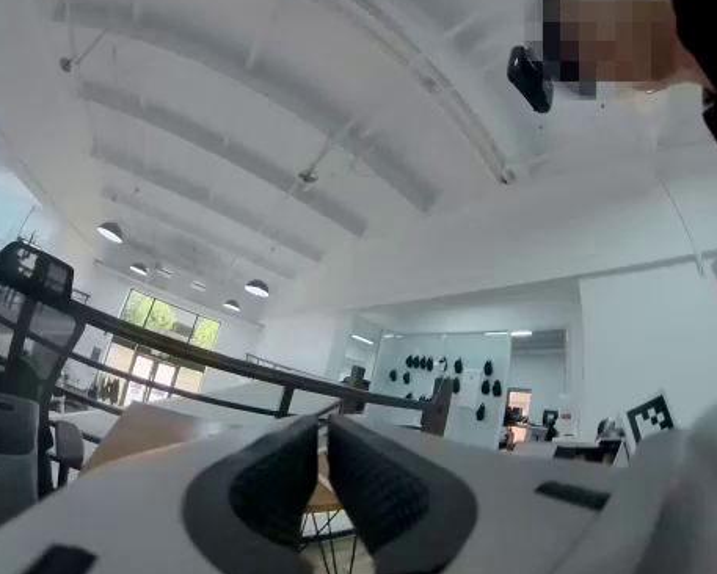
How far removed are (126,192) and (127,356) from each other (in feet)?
14.60

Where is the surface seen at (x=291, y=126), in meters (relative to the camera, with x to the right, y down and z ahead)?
(-0.783, -2.050, 2.598)

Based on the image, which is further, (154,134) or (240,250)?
(240,250)

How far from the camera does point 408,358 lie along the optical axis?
16.135ft

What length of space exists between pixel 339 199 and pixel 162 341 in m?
3.52

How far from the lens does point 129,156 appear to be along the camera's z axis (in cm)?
280.5

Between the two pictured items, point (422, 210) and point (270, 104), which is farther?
point (422, 210)

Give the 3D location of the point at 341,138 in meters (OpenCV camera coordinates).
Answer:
(-0.158, -1.750, 2.552)

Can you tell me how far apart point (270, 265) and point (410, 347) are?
3819 millimetres

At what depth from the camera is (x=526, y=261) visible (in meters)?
2.06

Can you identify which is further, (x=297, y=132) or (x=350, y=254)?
(x=350, y=254)

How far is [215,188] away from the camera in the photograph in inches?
146.57

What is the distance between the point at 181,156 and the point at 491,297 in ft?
16.28

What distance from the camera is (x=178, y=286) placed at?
5.21 m

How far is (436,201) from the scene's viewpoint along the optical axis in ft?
10.82

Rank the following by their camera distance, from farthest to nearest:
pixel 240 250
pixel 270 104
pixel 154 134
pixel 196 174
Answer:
1. pixel 240 250
2. pixel 196 174
3. pixel 154 134
4. pixel 270 104

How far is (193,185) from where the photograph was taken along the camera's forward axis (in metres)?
3.66

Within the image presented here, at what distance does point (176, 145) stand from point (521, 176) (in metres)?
4.75

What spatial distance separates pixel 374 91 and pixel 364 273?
8.521 feet

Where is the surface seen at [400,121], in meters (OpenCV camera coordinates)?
(0.509, -1.808, 2.340)

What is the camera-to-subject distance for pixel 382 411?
4635mm

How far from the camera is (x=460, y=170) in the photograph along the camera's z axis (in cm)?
272.5

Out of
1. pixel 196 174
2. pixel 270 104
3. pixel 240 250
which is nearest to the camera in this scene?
pixel 270 104
